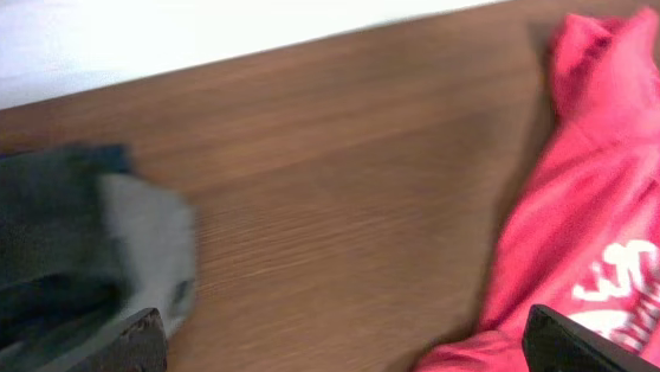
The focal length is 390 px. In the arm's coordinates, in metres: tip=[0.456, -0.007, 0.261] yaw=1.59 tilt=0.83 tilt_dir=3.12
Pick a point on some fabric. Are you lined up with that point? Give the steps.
Fabric: at (610, 249)
Where the gripper would land if it went straight down: (331, 339)
Error right in the picture ≈ 0.280 m
Error up in the picture ≈ 0.086 m
Picture right, in the arm's axes = (cos(yaw), sin(yaw)) = (cos(1.59), sin(1.59)) = (-0.019, 1.000)
Picture up, in the arm's axes = (-sin(yaw), cos(yaw)) = (-1.000, -0.019)
Move = error right × picture right + error up × picture up = 0.280 × (-0.019, 1.000) + 0.086 × (-1.000, -0.019) = (-0.091, 0.278) m
Goal = tip + move = (0.456, -0.007) + (-0.091, 0.278) = (0.365, 0.271) m
Length of the move = √((-0.091)² + 0.278²) = 0.293 m
Lined up (within 0.02 m)? 0.293 ≥ 0.02, so no
